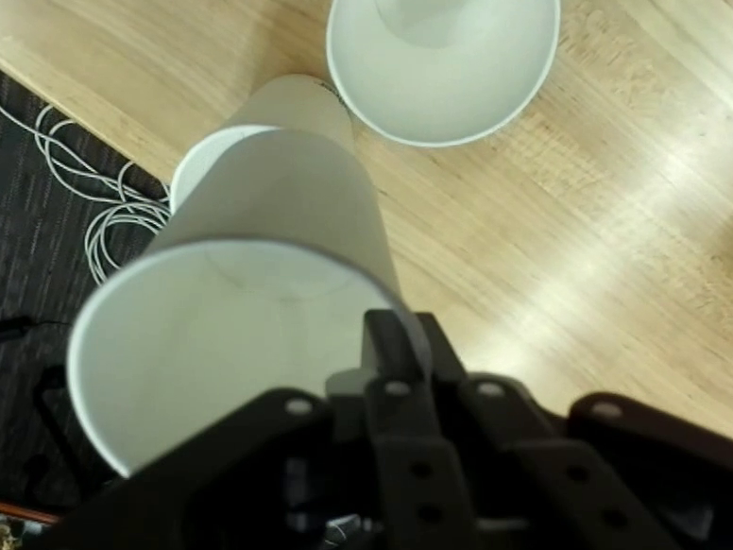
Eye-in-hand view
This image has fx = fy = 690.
In the real scene, the point at (715,234) and the table at (592,247) are separated by 56 millimetres, point to point.
In the real scene, the point at (178,23) and the point at (436,7) are separated by 122 millimetres, point to point.
Of the point at (703,512) and the table at (592,247), the one in front from the camera's view is the point at (703,512).
